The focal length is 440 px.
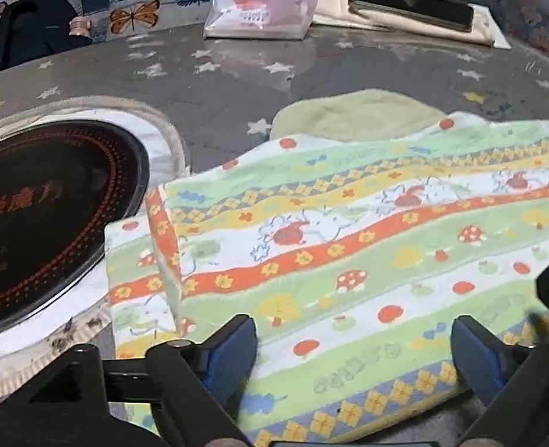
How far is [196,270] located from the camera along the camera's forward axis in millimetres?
190

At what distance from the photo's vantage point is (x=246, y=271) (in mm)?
190

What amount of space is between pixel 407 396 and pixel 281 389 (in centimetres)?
4.4

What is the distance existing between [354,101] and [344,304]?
7.03 inches

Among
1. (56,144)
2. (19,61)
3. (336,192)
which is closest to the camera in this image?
(336,192)

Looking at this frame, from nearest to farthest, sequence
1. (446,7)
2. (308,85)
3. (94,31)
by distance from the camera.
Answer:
1. (308,85)
2. (446,7)
3. (94,31)

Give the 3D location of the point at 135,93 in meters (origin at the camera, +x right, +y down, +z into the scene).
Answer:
(-0.133, -0.118, 0.384)

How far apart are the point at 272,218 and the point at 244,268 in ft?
0.110

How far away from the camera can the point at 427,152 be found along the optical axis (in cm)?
25.0

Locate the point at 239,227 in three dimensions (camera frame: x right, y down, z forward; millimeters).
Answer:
(-17, 2, 209)

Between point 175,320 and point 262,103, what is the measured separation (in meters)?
0.219

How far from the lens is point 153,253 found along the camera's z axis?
0.215m

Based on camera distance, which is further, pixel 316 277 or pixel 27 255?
pixel 27 255

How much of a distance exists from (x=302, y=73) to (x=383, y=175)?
0.663ft

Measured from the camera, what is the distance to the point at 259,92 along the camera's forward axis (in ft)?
1.190

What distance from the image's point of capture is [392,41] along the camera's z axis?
0.463 meters

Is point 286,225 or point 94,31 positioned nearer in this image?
point 286,225

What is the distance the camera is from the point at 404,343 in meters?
0.151

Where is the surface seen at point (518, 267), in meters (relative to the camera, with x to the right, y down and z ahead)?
(0.108, 0.020, 0.174)

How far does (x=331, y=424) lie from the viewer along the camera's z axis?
135 mm

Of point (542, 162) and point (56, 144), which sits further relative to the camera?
point (56, 144)

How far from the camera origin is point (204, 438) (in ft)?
0.215
